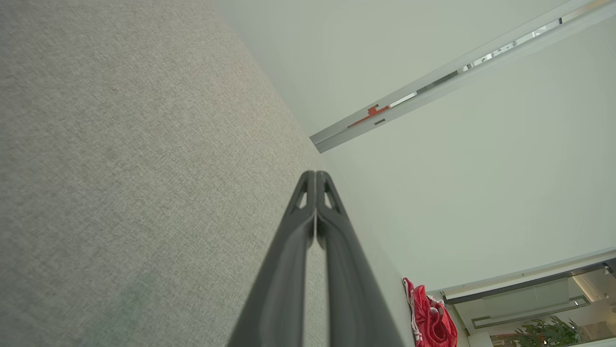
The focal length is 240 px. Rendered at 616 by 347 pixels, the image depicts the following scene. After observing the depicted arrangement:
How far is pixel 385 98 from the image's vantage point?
712 millimetres

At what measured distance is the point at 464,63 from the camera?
2.057 ft

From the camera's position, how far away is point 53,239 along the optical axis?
0.115 meters

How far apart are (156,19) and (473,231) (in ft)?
3.829

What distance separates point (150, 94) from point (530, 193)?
1.122 m

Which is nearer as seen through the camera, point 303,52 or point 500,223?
point 303,52

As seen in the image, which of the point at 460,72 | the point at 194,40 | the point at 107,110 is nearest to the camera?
the point at 107,110

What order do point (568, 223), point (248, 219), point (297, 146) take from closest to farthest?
1. point (248, 219)
2. point (297, 146)
3. point (568, 223)

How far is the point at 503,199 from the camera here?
835 mm

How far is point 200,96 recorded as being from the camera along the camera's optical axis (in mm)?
243

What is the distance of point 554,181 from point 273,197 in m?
1.017

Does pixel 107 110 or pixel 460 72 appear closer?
pixel 107 110

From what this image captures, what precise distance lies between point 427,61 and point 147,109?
69.0 cm

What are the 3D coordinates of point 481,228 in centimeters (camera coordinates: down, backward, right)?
(25.0, -91.9, 70.0)

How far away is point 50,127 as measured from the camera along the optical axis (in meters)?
0.130

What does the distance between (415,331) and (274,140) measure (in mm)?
540

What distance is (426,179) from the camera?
837mm

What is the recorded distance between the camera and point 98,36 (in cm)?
17.7

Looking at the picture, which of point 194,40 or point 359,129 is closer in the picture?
point 194,40

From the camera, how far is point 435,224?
94.3 cm

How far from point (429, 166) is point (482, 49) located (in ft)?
1.240

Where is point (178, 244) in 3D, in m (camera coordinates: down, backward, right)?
(0.057, -0.167, -0.093)

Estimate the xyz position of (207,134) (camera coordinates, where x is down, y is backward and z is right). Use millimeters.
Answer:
(-31, -229, -98)
